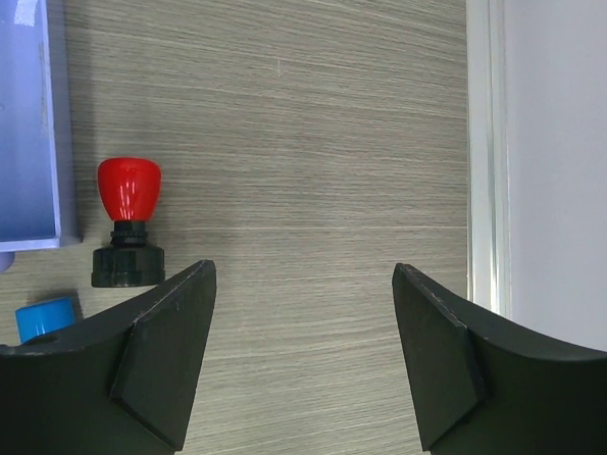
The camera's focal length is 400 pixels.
Does the surface at (277, 67) appear closer to the camera than the metal rail at pixel (487, 132) in this picture? Yes
Does the surface at (398, 283) appear closer to the camera than the red-and-black cylinder at pixel (130, 224) in this picture? Yes
Does the blue-grey cylinder at pixel (43, 318) appear closer to the camera than the surface at (133, 4) in this picture? Yes
Does the surface at (159, 385) appear closer to the camera than the surface at (249, 48) in this picture? Yes
